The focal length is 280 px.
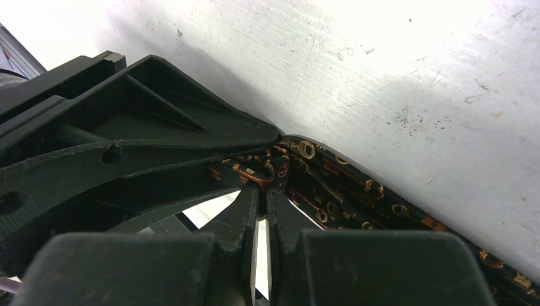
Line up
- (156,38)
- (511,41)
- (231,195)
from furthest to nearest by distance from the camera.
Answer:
(231,195) > (156,38) > (511,41)

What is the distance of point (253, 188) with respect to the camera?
5.00 inches

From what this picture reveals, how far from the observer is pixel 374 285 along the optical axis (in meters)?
0.030

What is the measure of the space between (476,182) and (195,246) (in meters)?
0.105

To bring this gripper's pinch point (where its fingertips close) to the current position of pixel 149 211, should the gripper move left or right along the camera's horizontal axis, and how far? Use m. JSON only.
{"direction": "left", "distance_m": 0.058}

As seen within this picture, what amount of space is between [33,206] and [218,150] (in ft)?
0.238

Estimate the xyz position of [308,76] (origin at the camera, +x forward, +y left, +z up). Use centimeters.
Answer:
(12.4, -1.8, 3.4)

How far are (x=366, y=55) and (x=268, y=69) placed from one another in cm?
5.0

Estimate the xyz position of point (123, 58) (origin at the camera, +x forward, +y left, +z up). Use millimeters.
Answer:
(143, 75, 49)

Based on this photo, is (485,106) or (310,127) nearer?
(485,106)

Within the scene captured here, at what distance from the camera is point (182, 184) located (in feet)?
0.510

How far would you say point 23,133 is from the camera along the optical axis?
0.294ft

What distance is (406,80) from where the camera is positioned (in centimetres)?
9.8

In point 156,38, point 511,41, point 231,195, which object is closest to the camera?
point 511,41

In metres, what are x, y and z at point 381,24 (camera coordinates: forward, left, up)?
(0.095, -0.039, 0.044)

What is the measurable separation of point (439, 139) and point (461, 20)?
4.0 centimetres

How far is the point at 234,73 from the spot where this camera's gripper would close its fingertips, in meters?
0.064

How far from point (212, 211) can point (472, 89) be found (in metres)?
0.228

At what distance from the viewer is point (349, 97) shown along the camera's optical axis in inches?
4.57

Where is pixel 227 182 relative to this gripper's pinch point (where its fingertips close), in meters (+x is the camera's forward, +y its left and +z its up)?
(0.008, 0.020, 0.002)

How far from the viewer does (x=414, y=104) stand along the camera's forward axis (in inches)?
3.95

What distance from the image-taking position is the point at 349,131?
0.405ft

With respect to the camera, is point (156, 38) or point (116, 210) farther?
point (156, 38)

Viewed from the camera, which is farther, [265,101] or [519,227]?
[265,101]

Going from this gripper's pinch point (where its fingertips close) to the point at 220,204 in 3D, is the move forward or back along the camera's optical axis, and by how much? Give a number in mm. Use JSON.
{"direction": "forward", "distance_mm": 97}

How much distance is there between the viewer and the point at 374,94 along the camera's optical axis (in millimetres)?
108

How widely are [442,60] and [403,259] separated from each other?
0.265ft
